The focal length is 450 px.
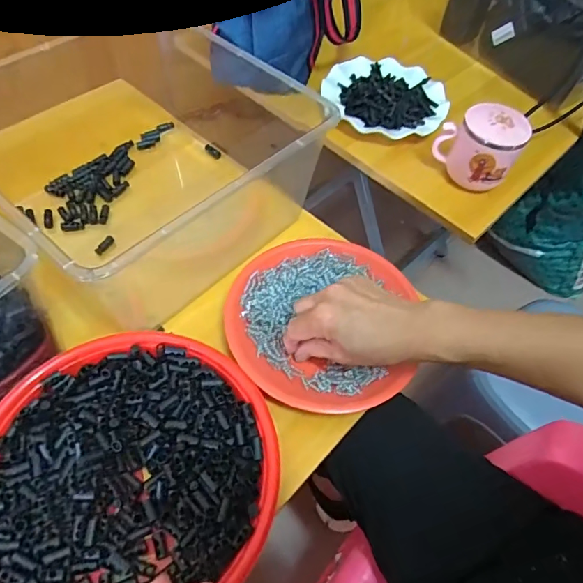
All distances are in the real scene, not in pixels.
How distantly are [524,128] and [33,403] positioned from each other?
601 mm

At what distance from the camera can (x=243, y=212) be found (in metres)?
0.527

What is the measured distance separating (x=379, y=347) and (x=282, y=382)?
10.2 centimetres

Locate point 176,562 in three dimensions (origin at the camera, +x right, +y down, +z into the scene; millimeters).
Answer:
(-87, 205, 343)

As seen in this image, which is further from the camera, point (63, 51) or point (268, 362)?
point (63, 51)

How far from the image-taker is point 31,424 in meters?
0.382

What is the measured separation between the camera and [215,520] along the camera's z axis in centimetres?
35.3

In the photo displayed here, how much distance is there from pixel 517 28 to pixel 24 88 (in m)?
0.843

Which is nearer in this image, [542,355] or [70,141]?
[542,355]

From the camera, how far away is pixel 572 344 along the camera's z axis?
326 mm

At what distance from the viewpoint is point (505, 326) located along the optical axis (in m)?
0.344

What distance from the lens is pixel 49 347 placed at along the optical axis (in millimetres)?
410

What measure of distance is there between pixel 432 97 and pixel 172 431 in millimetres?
591

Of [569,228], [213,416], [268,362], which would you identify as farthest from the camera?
[569,228]

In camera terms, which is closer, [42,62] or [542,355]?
[542,355]

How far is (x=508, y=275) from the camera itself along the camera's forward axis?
1.148 meters

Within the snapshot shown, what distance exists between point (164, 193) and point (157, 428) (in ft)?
0.989

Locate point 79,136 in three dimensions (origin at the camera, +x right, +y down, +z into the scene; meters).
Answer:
(-0.289, -0.212, 0.620)

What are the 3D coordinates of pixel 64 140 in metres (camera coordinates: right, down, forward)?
(-0.306, -0.204, 0.614)

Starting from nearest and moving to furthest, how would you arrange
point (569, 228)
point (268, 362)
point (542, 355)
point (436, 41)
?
point (542, 355) < point (268, 362) < point (436, 41) < point (569, 228)

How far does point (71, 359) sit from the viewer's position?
1.356 ft

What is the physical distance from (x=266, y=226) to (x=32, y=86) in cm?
58.5

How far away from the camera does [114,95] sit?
639mm
